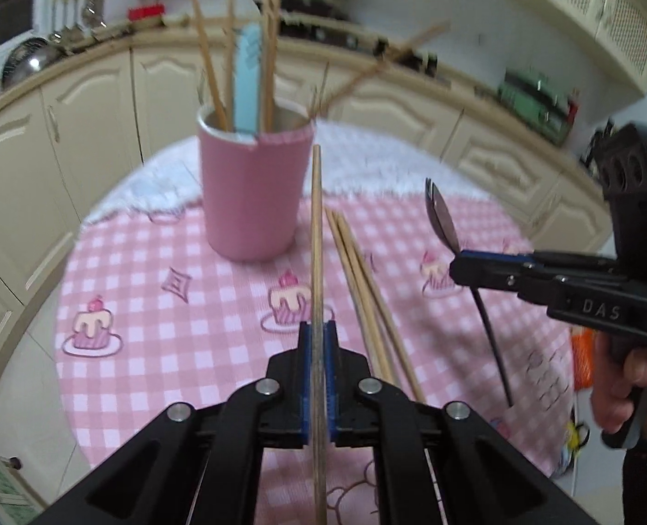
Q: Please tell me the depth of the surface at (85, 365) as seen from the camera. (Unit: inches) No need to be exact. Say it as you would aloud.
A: Five inches
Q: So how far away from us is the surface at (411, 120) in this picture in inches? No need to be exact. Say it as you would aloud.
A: Twenty-nine inches
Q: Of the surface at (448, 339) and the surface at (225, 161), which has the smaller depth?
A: The surface at (225, 161)
